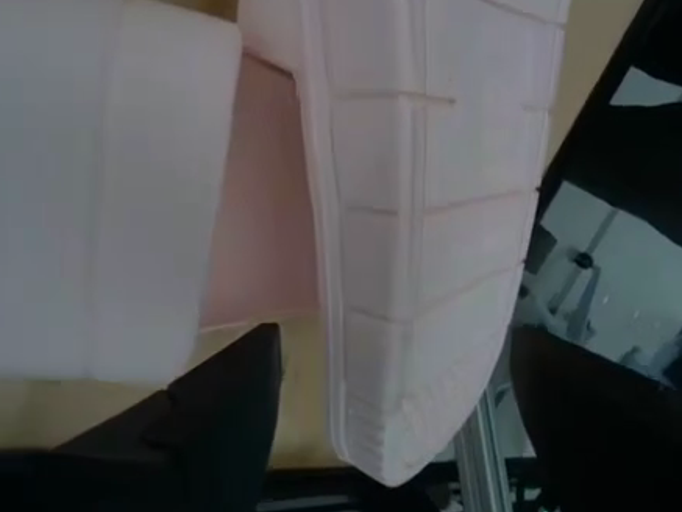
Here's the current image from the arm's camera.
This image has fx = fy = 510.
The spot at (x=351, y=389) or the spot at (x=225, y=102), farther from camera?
spot at (x=351, y=389)
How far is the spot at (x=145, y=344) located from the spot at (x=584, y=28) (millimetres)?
258
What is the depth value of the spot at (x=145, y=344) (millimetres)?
130
